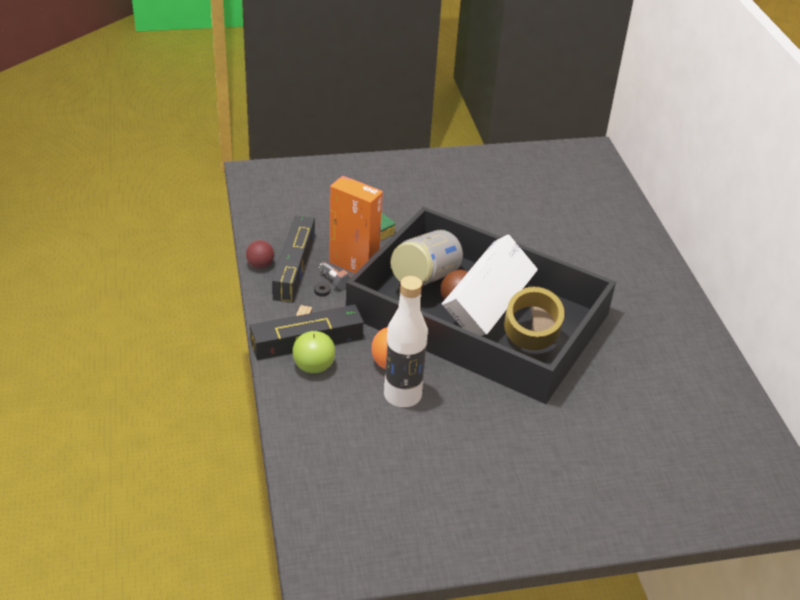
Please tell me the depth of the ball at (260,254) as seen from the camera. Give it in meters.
1.93 meters
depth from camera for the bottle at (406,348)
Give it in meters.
1.64 meters
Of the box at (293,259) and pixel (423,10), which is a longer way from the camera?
pixel (423,10)
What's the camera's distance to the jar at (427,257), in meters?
1.84 meters
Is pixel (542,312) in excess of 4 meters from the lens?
no
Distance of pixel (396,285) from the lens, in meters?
1.94 meters
